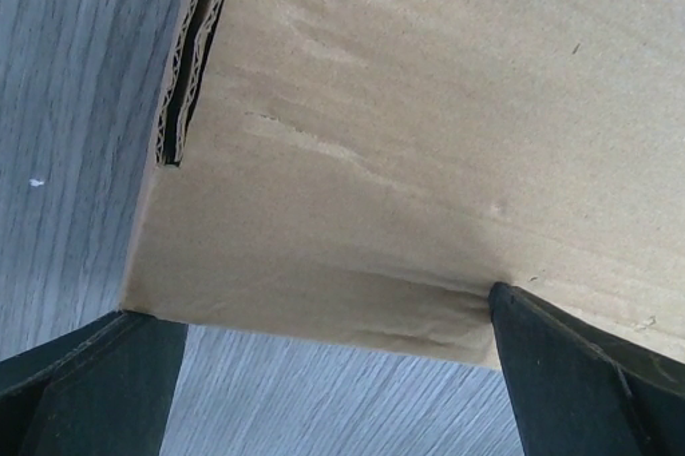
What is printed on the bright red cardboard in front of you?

The cardboard is brown, not red, and no printing is visible.

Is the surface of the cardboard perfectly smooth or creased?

Creased

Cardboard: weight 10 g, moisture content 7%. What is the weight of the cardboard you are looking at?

10 g

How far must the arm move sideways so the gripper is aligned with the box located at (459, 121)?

right: 2.7 cm

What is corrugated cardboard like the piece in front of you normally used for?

It is normally used for packing, storing or shipping things.

